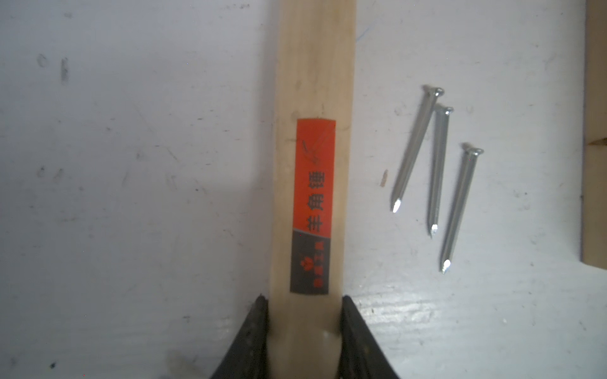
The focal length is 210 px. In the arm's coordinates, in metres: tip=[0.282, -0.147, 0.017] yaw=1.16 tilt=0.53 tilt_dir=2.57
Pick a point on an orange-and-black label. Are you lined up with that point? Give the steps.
Orange-and-black label: pixel (312, 203)
Spot straight below the gripper: (302, 305)
Gap right in the image ≈ 0.003 m
Gap up in the image ≈ 0.044 m
Image right, in the arm's axes = (cos(yaw), sin(yaw)) = (cos(1.16), sin(1.16)) = (0.399, 0.917)
Image up, in the arm's axes = (-sin(yaw), cos(yaw)) = (-0.917, 0.399)
Move = gap right × image right + gap up × image up = 0.003 × (0.399, 0.917) + 0.044 × (-0.917, 0.399) = (-0.039, 0.020) m
Target = tip + move = (0.282, -0.147) + (-0.039, 0.020) = (0.243, -0.127) m
Distance to move = √((-0.039)² + 0.020²) = 0.044 m
Lined up (within 0.02 m)? 0.044 ≥ 0.02, so no
